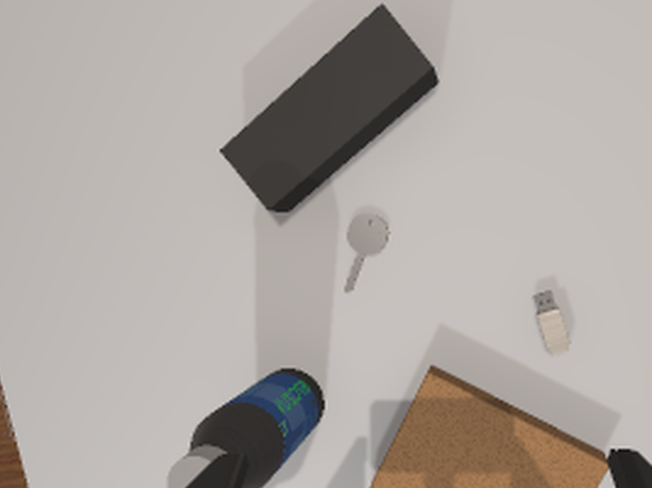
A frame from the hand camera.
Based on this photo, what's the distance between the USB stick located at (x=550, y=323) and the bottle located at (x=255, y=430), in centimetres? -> It's about 19.1 cm.
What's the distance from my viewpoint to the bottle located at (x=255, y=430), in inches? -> Roughly 11.9 in from the viewpoint.
